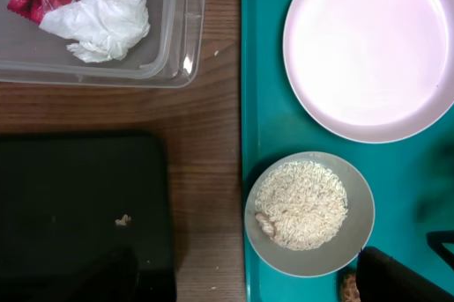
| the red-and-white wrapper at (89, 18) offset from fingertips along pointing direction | 19 cm |
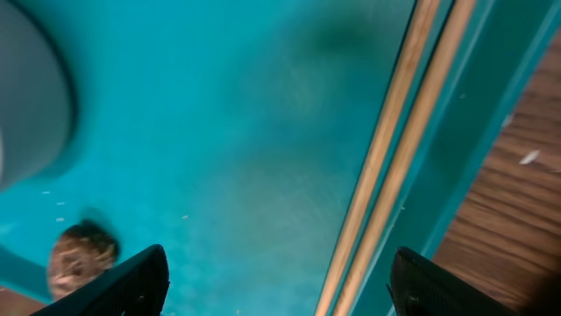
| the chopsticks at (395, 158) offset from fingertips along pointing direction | 4 cm |
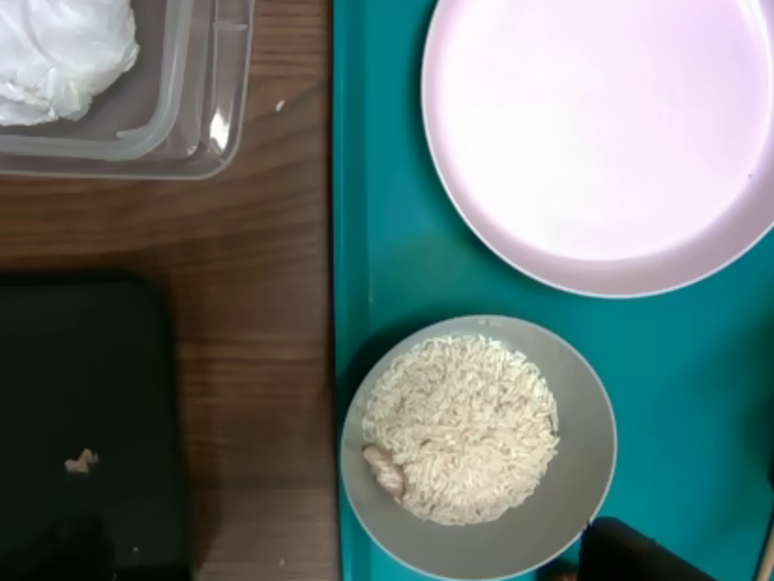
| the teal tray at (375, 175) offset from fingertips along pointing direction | 22 cm |
